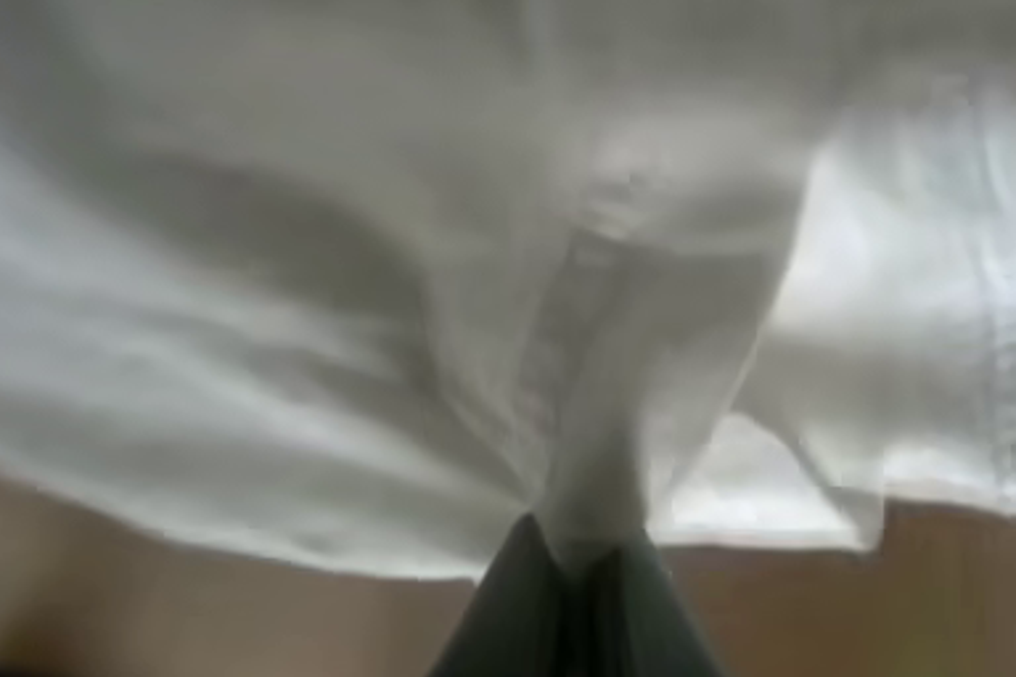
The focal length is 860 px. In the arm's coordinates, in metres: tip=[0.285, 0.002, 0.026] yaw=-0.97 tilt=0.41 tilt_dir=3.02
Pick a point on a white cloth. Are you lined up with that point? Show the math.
White cloth: at (818, 199)
Going straight down, the gripper lands at: (653, 318)
Error right in the picture ≈ 0.018 m
Error up in the picture ≈ 0.021 m
Picture right, in the arm's axes = (cos(yaw), sin(yaw)) = (cos(-0.97), sin(-0.97)) = (0.565, -0.825)
Picture up, in the arm's axes = (-sin(yaw), cos(yaw)) = (0.825, 0.565)
Move = error right × picture right + error up × picture up = 0.018 × (0.565, -0.825) + 0.021 × (0.825, 0.565) = (0.027, -0.003) m
Target = tip + move = (0.285, 0.002) + (0.027, -0.003) = (0.312, -0.001) m
Length of the move = √(0.027² + (-0.003)²) = 0.027 m
Lined up (within 0.02 m)? 0.027 ≥ 0.02, so no
